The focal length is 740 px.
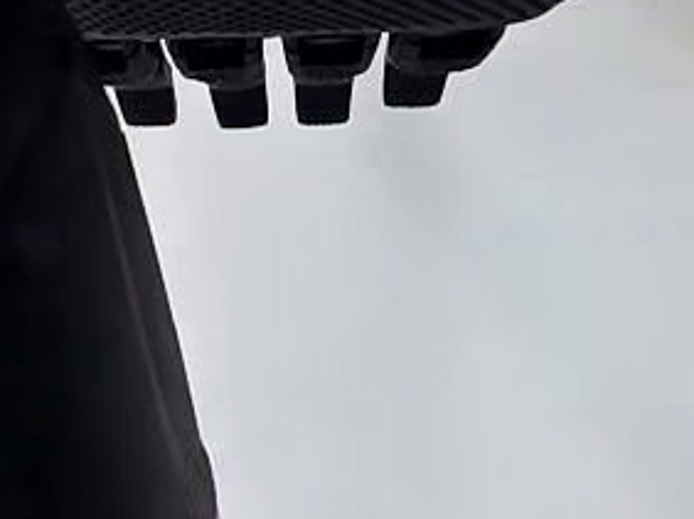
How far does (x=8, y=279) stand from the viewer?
1.95 inches

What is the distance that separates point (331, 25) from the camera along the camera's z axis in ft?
0.266

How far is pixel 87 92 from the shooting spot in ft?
0.187

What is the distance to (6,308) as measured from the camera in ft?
0.162

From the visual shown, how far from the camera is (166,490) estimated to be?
0.208 feet

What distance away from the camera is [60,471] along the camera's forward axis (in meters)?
0.052

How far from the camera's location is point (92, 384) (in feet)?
0.176

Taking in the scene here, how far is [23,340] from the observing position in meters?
0.050

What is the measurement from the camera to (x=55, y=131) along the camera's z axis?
53 millimetres
